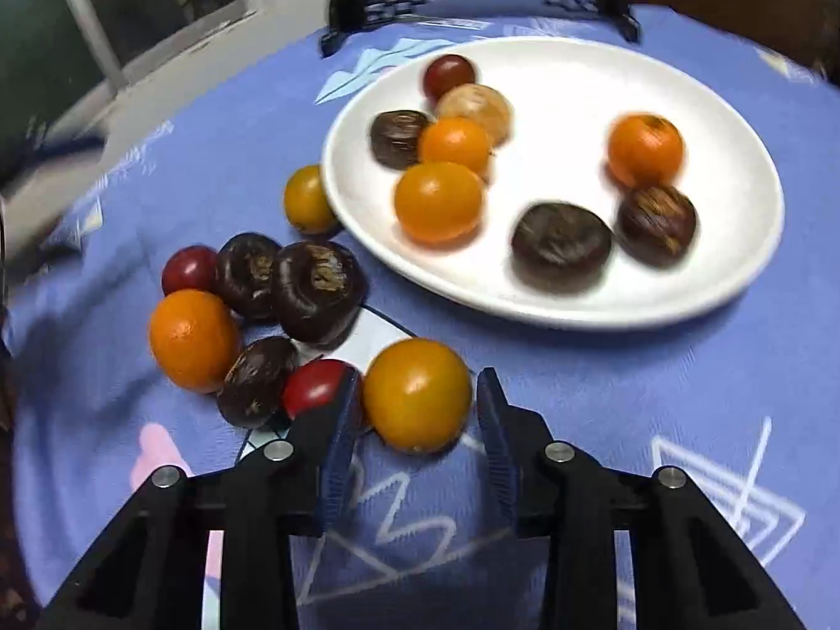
How far away from the viewer does the small red fruit at (x=317, y=388) sit, in inches? Return JSON. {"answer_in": 5}
How far away from the viewer does the yellow-orange fruit at (x=418, y=394) sit, in inches? Return JSON. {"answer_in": 4}
How far away from the viewer does the lone yellow fruit at (x=308, y=199) sit, in inches? Return JSON. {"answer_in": 7}
How far away from the viewer does the white plate at (x=750, y=256) sit, in inches? Return JSON. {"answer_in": 4}
Next, the distance between the yellow-orange fruit at (x=418, y=394) and the white plate at (x=750, y=256). [inches] Return JSON. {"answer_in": 5}
